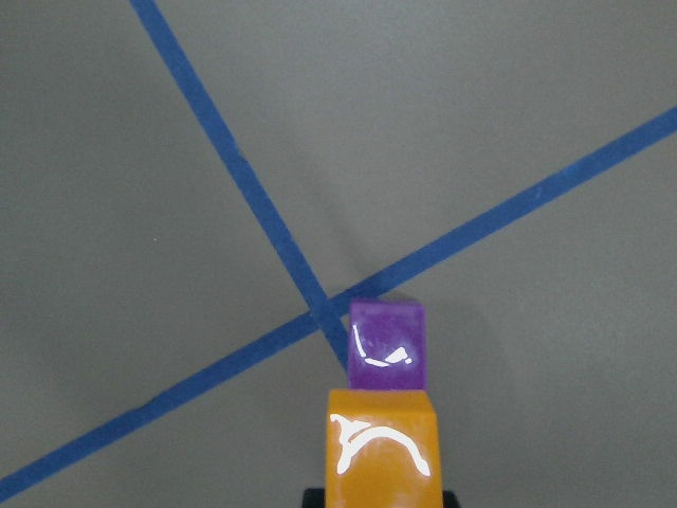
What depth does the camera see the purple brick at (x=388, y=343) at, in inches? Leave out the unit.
7.7
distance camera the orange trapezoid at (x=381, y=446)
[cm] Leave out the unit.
14.1
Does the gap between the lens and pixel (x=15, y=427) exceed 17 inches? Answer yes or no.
No.
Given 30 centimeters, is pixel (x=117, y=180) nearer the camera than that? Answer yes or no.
Yes.
